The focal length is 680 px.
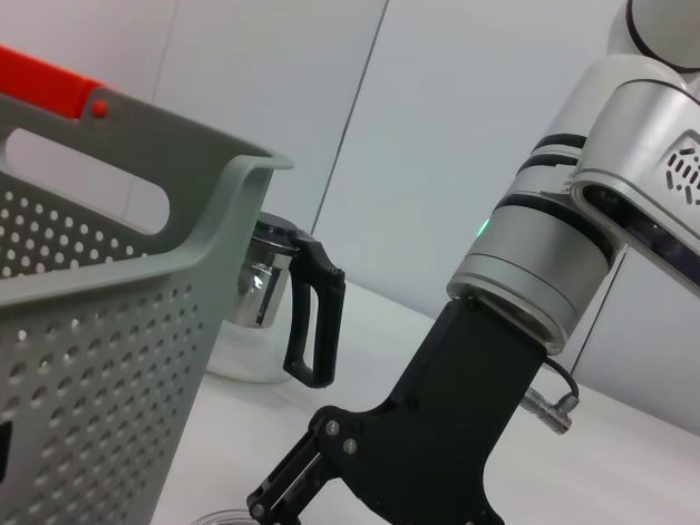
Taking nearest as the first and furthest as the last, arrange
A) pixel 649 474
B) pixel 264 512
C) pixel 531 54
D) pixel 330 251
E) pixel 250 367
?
pixel 264 512 → pixel 250 367 → pixel 649 474 → pixel 531 54 → pixel 330 251

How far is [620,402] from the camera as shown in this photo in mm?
801

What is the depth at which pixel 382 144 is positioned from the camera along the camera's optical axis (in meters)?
0.883

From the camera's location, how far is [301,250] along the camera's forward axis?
1.631 ft

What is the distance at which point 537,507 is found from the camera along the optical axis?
0.486 m

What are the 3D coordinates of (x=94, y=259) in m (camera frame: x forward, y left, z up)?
(0.351, 0.132, 0.002)

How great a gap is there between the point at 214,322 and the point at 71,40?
29.3cm

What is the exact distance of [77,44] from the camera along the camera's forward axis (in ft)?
1.582

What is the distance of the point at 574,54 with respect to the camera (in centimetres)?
79.6

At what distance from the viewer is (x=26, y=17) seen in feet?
1.441

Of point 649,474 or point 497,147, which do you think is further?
point 497,147

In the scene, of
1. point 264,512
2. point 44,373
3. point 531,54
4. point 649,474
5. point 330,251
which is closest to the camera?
point 44,373

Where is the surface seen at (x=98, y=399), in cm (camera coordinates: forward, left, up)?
(22.3, 8.2, -4.5)

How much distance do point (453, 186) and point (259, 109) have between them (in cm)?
27.7

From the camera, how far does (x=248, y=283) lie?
50.6 cm

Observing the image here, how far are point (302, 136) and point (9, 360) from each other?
67.1 cm

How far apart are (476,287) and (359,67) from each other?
0.645 metres

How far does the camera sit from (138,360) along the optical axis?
23.7 cm

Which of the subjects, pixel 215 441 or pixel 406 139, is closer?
pixel 215 441

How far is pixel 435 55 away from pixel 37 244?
60.7 centimetres

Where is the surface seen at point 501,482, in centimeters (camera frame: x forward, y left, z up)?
(50.6, -11.1, -16.3)

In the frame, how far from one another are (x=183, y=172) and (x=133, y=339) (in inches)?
4.82
